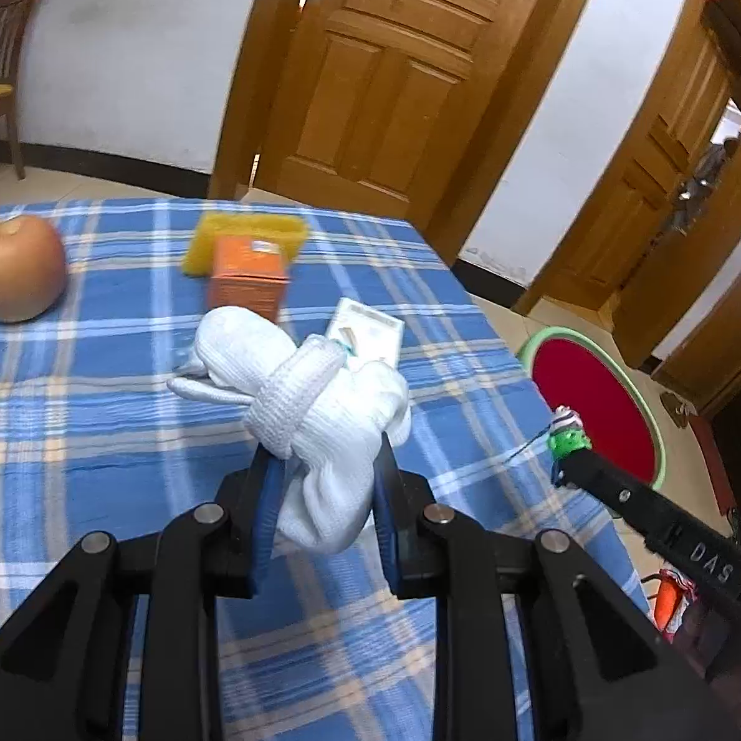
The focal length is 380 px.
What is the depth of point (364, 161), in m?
1.42
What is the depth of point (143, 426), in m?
0.18
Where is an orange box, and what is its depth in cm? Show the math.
Pixel: (248, 275)
Endpoints: (213, 268), (286, 284)
Size in pixels = √((286 − 213)² + (284 − 268)²) = 75 px
Real size ≈ 4.4 cm
Distance = focal length × real size ÷ size in pixels = 380 × 4.4 ÷ 75 = 22.3 cm
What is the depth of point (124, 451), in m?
0.17
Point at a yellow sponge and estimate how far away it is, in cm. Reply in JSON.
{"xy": [287, 230], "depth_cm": 26.6}
